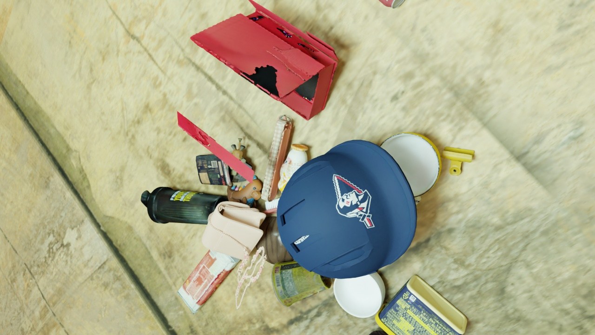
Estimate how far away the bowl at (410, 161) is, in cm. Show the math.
Opposite edges: (395, 134), (431, 188)
True size across the line of sight ≈ 11.8 cm
Size in the image = √((431 - 395)² + (188 - 134)²) = 65 px
Focal length ≈ 430 px
Depth = focal length · true size / size in the image = 430 · 11.8 / 65 = 78.1 cm
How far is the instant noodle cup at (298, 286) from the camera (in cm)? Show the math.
Opposite edges: (272, 283), (332, 283)
True size across the line of sight ≈ 13.0 cm
Size in the image = 332 - 272 = 60 px
Depth = focal length · true size / size in the image = 430 · 13.0 / 60 = 93.2 cm
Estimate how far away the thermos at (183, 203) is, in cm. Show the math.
Opposite edges: (140, 198), (227, 200)
True size across the line of sight ≈ 21.7 cm
Size in the image = √((227 - 140)² + (200 - 198)²) = 87 px
Depth = focal length · true size / size in the image = 430 · 21.7 / 87 = 107.3 cm
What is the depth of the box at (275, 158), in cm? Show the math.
Opposite edges: (287, 116), (267, 201)
True size across the line of sight ≈ 18.8 cm
Size in the image = √((287 - 267)² + (201 - 116)²) = 87 px
Depth = focal length · true size / size in the image = 430 · 18.8 / 87 = 92.9 cm
